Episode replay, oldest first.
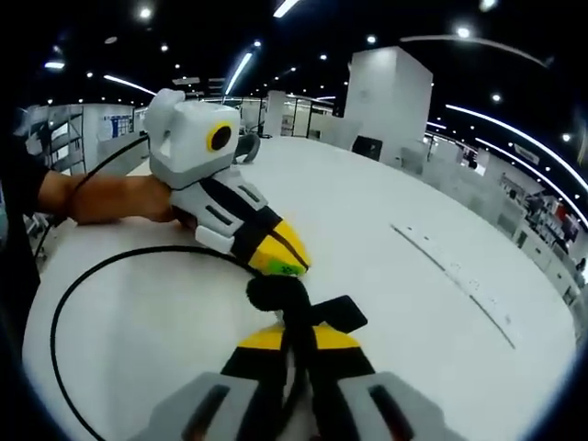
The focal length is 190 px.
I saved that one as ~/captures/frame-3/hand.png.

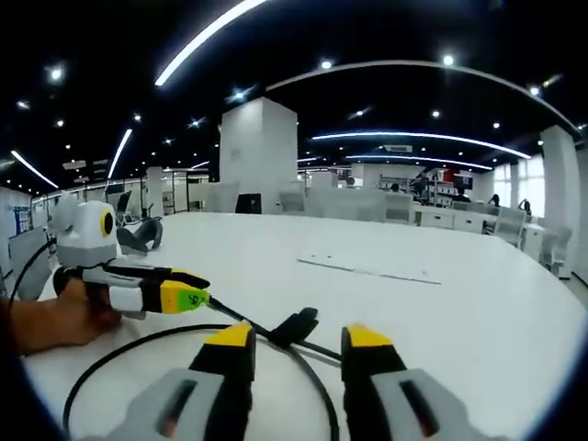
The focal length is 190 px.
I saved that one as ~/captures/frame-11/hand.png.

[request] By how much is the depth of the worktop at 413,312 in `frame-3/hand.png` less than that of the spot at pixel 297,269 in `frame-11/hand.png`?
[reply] 8.1in.
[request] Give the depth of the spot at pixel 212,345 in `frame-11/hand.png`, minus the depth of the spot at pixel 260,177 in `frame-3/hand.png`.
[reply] -13.4in.
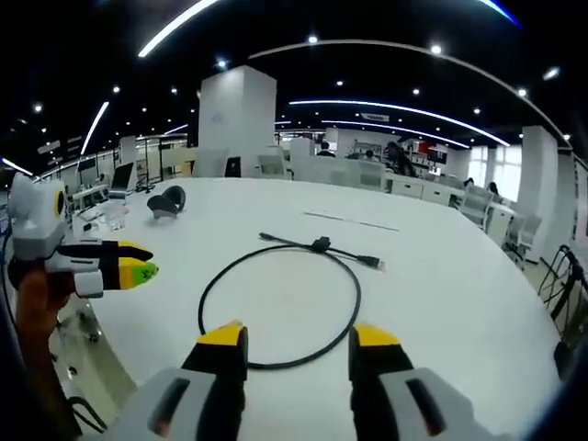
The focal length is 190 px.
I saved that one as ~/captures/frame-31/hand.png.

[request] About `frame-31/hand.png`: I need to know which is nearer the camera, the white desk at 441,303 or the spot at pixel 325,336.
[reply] The spot at pixel 325,336.
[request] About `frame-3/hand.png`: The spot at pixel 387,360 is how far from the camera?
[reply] 4.3in.
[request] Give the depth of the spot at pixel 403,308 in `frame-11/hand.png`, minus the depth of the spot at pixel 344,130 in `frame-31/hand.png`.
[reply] -193.8in.
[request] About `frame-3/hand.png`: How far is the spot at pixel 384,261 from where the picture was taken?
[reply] 8.3in.
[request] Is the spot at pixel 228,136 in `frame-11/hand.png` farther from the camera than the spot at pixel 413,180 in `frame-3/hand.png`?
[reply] Yep.
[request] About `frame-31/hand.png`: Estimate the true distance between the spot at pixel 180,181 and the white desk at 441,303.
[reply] 63.2in.
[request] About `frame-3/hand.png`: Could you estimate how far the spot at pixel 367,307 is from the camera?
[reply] 6.1in.
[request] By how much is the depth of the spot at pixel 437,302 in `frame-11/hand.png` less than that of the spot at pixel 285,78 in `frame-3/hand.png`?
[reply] 162.1in.
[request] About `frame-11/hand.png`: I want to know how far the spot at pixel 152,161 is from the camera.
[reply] 185.8in.
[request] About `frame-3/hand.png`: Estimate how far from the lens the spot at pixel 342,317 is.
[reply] 5.6in.
